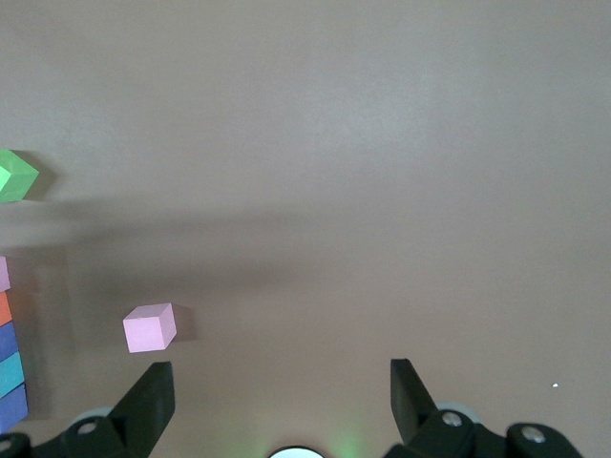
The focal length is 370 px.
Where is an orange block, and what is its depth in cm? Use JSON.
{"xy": [5, 312], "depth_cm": 65.1}
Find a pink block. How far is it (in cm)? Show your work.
Position in the image: (149, 326)
Edge pixels: (125, 331), (175, 325)
Size in pixels = √((175 − 125)² + (331 − 325)²) = 50 px
Actual size ≈ 8.1 cm
Distance = focal length × actual size ÷ size in pixels = 370 × 8.1 ÷ 50 = 59.9 cm
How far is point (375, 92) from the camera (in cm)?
58.9
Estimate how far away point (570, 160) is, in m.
0.60
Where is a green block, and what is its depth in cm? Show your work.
Position in the image: (17, 176)
Edge pixels: (19, 157), (19, 199)
Size in pixels = 199 − 157 = 42 px
Actual size ≈ 6.9 cm
Distance = focal length × actual size ÷ size in pixels = 370 × 6.9 ÷ 42 = 60.8 cm
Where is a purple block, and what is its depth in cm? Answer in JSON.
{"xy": [5, 283], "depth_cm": 64.6}
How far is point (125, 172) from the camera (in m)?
0.62
